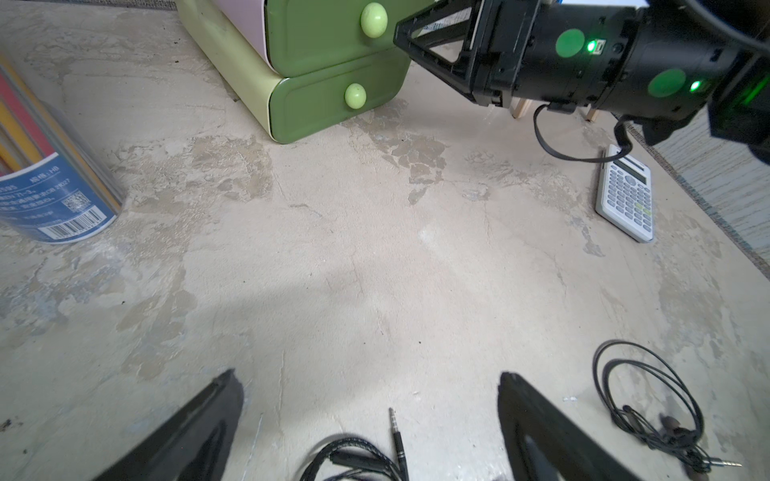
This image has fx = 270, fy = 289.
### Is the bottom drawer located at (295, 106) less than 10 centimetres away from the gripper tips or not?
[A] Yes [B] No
[B]

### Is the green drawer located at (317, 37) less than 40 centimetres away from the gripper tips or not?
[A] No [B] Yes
[B]

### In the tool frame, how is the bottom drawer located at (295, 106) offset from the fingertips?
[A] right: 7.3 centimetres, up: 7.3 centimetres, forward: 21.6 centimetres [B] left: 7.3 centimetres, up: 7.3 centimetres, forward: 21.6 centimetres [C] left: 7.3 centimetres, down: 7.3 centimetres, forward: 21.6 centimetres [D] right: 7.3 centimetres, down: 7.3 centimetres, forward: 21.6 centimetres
[B]

